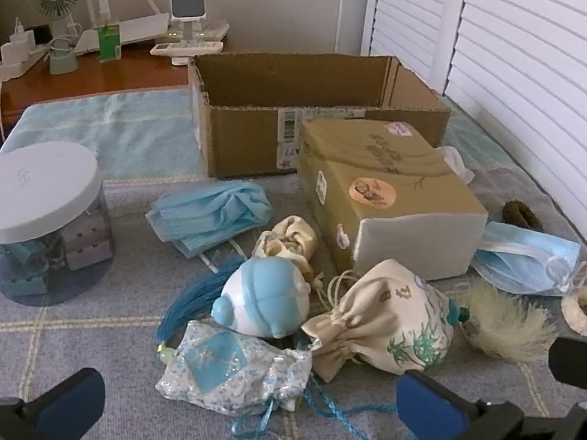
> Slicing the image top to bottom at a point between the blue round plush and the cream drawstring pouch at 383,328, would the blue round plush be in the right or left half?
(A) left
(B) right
A
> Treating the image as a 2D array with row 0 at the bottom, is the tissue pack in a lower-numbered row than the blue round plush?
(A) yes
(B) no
B
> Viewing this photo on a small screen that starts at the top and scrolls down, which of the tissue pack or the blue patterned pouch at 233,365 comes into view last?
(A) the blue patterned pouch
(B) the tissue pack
A
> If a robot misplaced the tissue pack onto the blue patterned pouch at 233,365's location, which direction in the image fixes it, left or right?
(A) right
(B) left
A
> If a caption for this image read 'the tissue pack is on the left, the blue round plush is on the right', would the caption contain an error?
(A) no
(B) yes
B
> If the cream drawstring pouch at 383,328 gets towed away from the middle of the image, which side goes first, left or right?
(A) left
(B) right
B
